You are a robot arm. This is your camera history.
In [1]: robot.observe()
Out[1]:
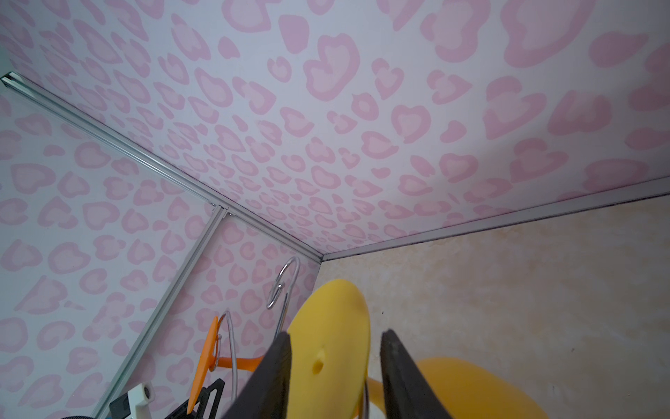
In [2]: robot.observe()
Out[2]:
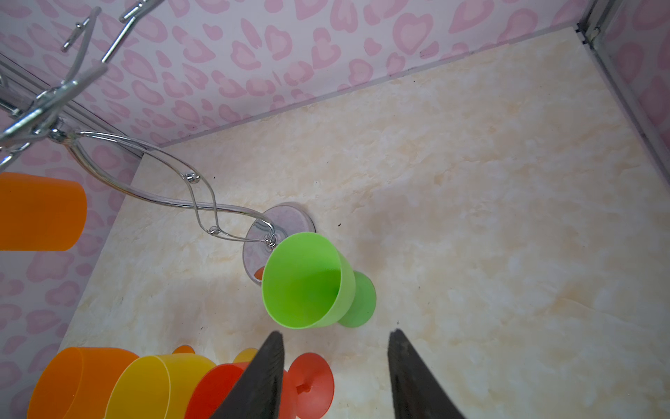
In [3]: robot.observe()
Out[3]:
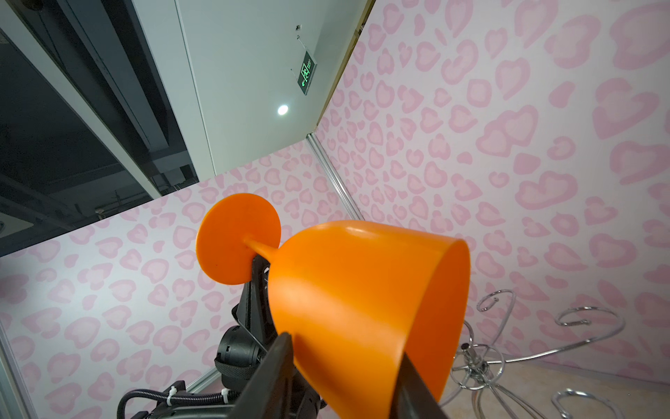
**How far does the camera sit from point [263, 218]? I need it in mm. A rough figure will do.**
215 mm

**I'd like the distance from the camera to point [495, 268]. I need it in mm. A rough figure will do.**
609 mm

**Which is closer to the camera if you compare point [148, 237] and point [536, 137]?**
point [536, 137]

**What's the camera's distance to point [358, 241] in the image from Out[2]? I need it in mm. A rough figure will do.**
388 mm

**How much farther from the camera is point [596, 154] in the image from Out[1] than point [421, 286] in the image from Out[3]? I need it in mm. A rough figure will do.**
227 mm

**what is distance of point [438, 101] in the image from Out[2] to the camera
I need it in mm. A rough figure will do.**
437 mm

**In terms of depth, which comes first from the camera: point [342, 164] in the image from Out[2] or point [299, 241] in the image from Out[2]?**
point [299, 241] in the image from Out[2]

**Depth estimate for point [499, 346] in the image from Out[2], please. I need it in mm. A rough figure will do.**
275 mm

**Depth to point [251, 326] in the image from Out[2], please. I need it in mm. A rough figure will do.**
398 mm

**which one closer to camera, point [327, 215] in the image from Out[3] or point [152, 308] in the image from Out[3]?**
point [152, 308] in the image from Out[3]

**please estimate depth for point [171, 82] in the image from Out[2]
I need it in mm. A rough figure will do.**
583 mm

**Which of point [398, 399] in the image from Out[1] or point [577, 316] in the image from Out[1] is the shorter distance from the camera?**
point [398, 399] in the image from Out[1]

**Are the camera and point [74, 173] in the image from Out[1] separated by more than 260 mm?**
yep

